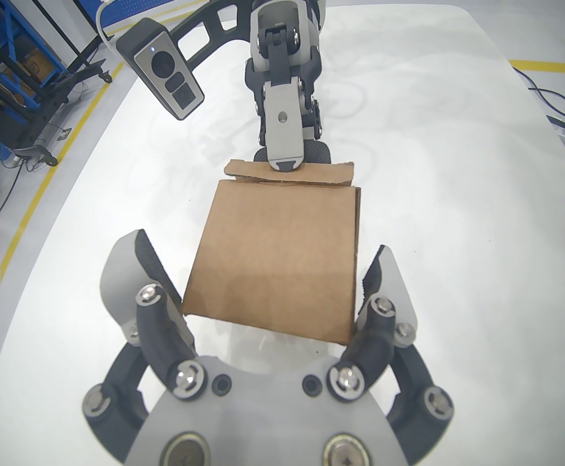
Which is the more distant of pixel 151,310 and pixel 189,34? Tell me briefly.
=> Between pixel 151,310 and pixel 189,34, the more distant from the lens is pixel 189,34.
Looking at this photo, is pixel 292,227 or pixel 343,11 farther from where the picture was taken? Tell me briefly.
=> Of pixel 292,227 and pixel 343,11, the more remote from the camera is pixel 343,11.
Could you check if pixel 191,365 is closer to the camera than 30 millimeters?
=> Nope
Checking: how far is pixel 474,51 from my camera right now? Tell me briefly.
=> Pixel 474,51 sits 264 millimeters from the camera.
